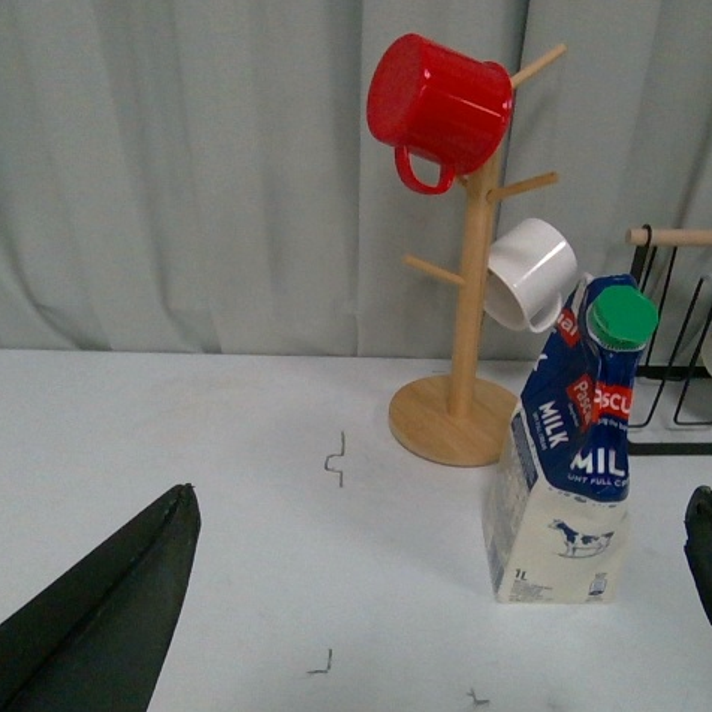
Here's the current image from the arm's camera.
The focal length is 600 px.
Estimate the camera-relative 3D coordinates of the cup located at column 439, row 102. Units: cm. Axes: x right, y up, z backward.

(3.6, 15.5, -35.0)

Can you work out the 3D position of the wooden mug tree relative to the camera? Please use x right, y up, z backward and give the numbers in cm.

(6.6, -4.8, -52.5)

